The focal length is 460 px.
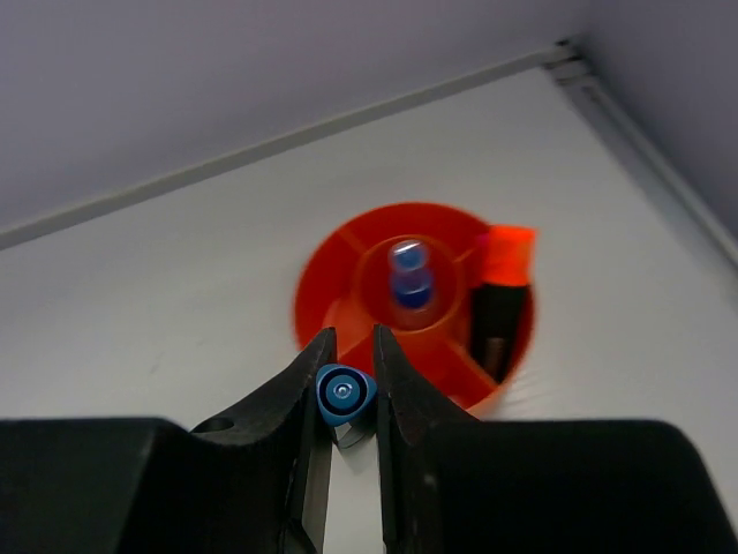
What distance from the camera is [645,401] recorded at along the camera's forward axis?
1.050 ft

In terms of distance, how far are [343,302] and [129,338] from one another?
21.6 cm

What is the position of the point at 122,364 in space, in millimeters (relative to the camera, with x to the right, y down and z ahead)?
(-215, 72, 392)

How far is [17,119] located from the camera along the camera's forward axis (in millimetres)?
414

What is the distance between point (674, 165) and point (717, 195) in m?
0.051

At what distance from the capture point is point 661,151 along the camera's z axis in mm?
439

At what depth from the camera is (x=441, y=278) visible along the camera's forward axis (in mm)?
262

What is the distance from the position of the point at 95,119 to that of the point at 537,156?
1.406ft

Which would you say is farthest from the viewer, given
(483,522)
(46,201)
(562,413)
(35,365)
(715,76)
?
(46,201)

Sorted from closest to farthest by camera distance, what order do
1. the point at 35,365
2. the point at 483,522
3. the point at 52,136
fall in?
1. the point at 483,522
2. the point at 35,365
3. the point at 52,136

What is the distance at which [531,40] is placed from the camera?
1.671 feet

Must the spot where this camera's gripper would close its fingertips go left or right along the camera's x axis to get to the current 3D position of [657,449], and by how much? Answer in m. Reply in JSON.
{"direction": "right", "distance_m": 0.026}

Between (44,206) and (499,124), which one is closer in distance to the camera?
(499,124)

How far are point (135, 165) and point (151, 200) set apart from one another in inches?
1.80

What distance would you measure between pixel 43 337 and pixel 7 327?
1.76 inches

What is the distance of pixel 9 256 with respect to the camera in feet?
1.548

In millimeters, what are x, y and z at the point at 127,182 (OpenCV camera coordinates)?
(-273, -109, 506)

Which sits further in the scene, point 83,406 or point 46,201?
point 46,201

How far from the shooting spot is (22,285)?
45.0 cm

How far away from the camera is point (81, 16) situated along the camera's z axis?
36.2cm

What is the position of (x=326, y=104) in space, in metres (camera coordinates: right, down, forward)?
(-0.049, -0.193, 0.500)

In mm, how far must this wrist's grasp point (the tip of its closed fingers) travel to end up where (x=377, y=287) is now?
115

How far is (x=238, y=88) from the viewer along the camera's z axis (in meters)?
0.454

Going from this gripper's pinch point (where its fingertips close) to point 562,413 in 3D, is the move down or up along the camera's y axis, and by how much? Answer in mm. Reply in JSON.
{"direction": "down", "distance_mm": 76}

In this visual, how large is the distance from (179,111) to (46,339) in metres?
0.252

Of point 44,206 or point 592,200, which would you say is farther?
point 44,206

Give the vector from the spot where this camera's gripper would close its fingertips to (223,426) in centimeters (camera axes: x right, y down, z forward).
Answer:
(-1.9, 0.4, -7.6)
